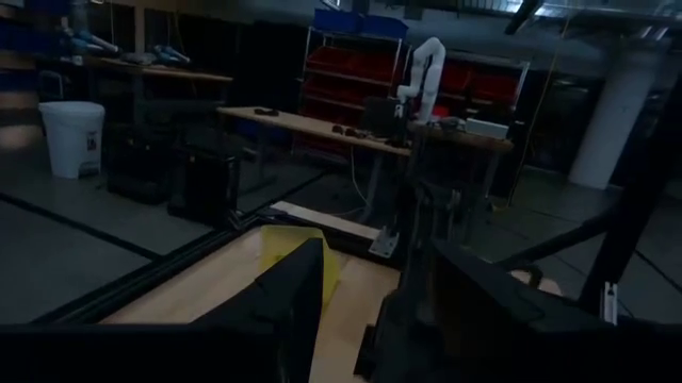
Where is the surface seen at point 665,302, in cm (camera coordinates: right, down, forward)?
(252.3, 84.7, 267.8)

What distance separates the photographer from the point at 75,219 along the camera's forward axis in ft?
7.65

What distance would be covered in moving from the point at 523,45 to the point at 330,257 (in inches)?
185.19

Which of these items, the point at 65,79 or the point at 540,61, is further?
the point at 540,61

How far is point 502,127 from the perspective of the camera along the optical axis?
251.8cm

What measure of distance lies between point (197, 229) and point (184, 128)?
5.039ft

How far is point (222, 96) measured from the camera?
3932 mm

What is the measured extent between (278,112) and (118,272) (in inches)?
81.33

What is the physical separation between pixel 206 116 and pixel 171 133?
32.31 inches

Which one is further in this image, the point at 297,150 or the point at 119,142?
the point at 297,150

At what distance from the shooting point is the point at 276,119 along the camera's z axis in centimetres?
310.7

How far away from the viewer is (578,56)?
429.8 centimetres

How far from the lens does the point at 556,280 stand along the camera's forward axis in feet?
8.98

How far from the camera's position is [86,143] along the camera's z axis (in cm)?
288.0

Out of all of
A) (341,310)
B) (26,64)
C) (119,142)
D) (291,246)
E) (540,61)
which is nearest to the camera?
(341,310)

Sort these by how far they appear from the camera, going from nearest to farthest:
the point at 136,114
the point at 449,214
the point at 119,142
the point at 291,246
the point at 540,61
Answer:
the point at 449,214, the point at 291,246, the point at 119,142, the point at 136,114, the point at 540,61

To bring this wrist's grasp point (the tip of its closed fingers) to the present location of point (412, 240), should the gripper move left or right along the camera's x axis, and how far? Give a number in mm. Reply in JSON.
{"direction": "right", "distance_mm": 60}

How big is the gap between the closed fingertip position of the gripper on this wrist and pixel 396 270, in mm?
669

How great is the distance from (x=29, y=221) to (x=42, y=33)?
2397 millimetres

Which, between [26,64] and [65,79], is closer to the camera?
[65,79]

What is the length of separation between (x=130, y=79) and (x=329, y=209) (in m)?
2.25

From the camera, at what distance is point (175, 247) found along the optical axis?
2.24 metres

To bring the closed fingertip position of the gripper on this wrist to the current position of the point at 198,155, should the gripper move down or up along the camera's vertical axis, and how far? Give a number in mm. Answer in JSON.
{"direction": "up", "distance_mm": 298}

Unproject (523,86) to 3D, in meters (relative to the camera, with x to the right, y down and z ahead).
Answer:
(2.161, -1.296, 4.105)

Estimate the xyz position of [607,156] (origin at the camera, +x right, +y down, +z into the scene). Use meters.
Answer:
(3.517, -0.503, 4.539)

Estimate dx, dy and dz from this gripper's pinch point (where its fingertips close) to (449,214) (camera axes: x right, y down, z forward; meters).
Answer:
(0.106, 0.003, 0.269)

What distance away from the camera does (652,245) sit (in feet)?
12.87
